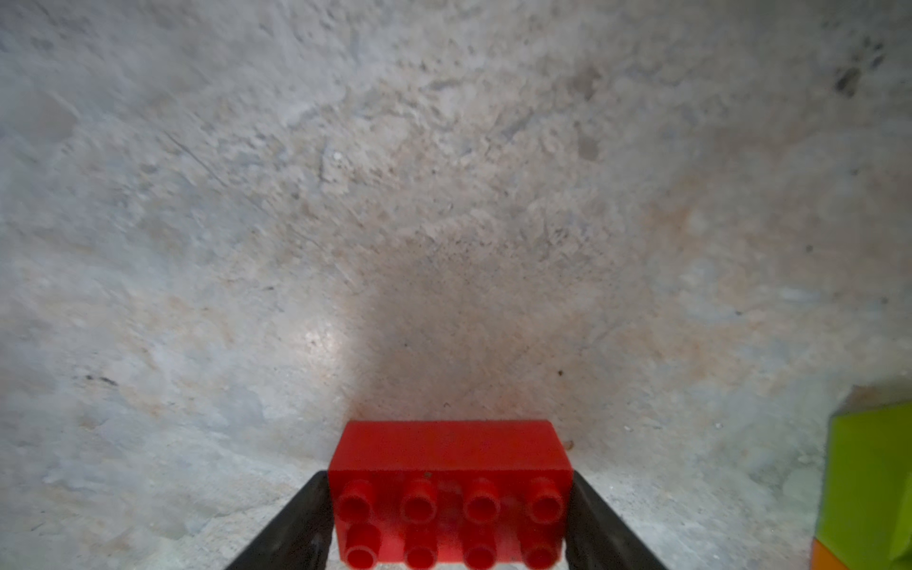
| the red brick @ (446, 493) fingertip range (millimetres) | 12 |
